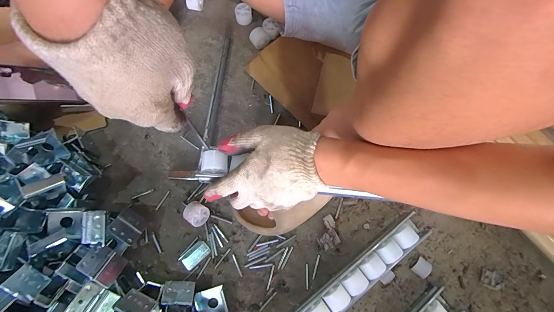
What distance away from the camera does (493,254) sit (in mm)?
448

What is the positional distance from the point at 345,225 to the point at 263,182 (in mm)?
215

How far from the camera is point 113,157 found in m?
0.484

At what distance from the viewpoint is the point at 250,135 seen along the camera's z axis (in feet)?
1.065

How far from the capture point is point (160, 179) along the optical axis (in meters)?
0.474

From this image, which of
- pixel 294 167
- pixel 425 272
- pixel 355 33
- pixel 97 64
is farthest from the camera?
pixel 425 272

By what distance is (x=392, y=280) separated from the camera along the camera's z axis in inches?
16.93

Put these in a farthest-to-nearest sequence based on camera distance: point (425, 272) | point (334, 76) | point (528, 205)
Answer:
point (334, 76) → point (425, 272) → point (528, 205)

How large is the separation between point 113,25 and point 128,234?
35.1 centimetres

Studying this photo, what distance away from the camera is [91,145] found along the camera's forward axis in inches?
18.88

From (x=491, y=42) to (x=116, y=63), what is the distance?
18.2 centimetres

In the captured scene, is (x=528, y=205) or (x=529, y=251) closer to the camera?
(x=528, y=205)

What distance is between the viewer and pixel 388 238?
1.368 feet

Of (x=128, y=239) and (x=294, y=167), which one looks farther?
(x=128, y=239)

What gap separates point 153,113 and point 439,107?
0.184 meters

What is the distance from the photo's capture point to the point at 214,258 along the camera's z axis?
0.436 meters

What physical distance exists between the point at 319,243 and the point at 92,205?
0.382 metres

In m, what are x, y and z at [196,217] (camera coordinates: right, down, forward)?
(-0.128, 0.098, 0.424)

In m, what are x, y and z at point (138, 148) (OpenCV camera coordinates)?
(-0.255, -0.014, 0.489)

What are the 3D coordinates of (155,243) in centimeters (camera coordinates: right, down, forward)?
(-20.2, 14.5, 44.3)

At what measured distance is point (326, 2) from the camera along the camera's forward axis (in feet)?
1.312

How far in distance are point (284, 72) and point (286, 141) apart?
269mm

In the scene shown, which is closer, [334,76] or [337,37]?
[337,37]
